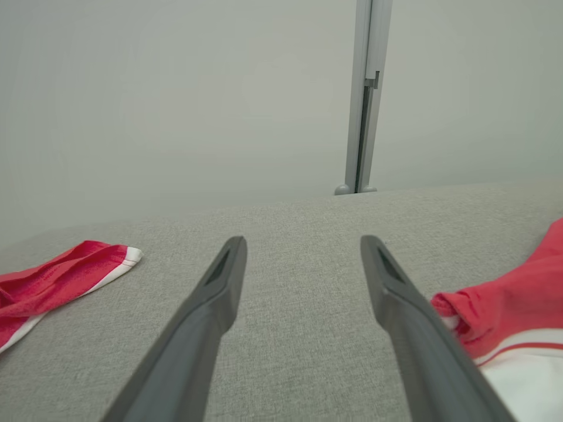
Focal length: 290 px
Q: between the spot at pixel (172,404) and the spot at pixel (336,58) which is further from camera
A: The spot at pixel (336,58)
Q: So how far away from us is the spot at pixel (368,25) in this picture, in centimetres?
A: About 58.0 centimeters
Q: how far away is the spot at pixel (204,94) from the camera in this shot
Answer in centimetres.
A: About 62.0 centimeters
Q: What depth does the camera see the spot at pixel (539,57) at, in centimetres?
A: About 60.6 centimeters
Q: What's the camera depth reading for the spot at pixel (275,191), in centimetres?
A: About 73.9 centimeters
